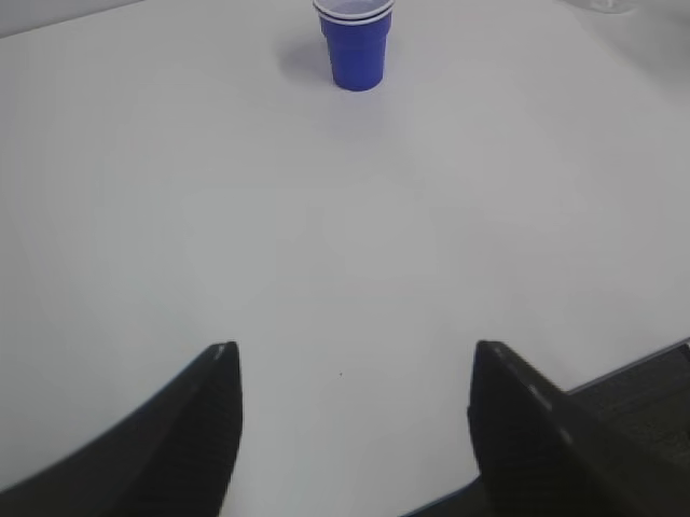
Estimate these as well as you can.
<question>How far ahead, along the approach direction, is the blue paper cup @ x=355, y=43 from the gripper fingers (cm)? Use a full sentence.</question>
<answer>The approach-axis offset between the TCP and the blue paper cup @ x=355, y=43 is 39.4 cm.</answer>
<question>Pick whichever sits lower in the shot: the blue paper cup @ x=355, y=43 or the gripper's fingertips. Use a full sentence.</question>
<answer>The gripper's fingertips are lower in the shot.</answer>
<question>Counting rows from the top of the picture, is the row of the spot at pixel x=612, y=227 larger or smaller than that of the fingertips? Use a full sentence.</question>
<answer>The row number is smaller for the spot at pixel x=612, y=227.</answer>
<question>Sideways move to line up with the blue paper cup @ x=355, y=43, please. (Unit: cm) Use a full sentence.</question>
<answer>Relative to the jaws, the side-to-side position of the blue paper cup @ x=355, y=43 is 0.4 cm right.</answer>
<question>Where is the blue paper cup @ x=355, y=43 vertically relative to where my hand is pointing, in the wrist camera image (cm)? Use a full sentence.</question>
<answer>Measured in the wrist cam image, the blue paper cup @ x=355, y=43's vertical distance from the end effector's aim line is 6.7 cm up.</answer>
